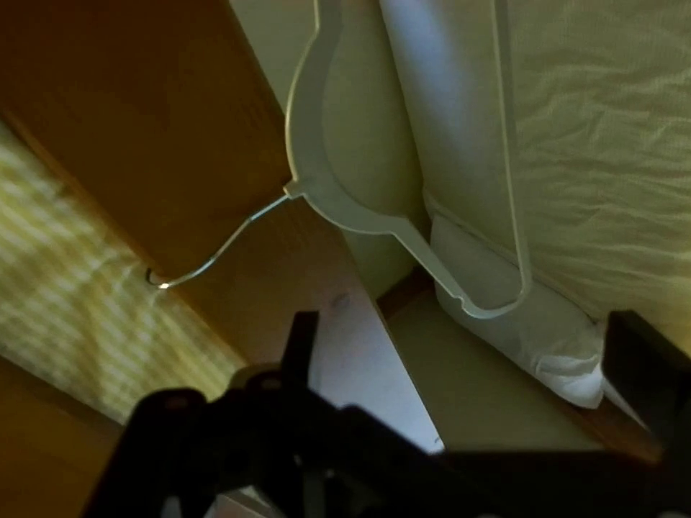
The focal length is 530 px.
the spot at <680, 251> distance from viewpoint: 103.1 centimetres
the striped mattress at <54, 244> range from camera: 24.2 centimetres
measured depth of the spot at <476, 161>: 149.8 centimetres
